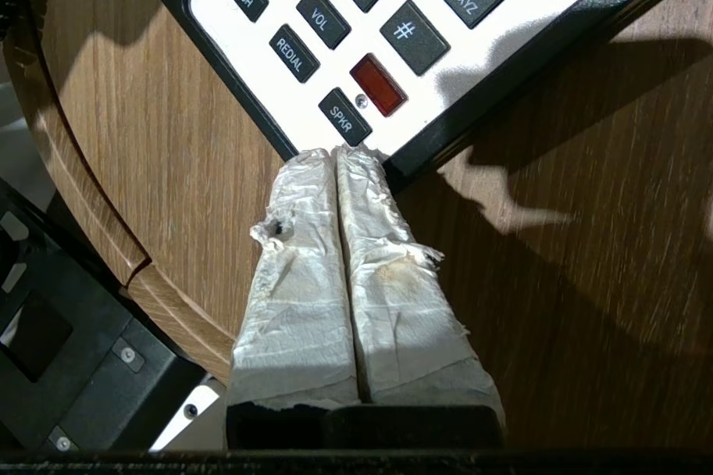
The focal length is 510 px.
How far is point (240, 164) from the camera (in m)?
0.19
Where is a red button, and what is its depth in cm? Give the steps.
Pixel: (371, 77)
Edge pixels: (358, 62), (396, 108)
Size in the image = sqrt((396 - 358)^2 + (108 - 62)^2) = 60 px
Actual size ≈ 1.6 cm
Depth = focal length * actual size / size in the image = 510 * 1.6 / 60 = 13.6 cm
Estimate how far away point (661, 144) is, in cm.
13.4
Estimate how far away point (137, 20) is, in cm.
20.7
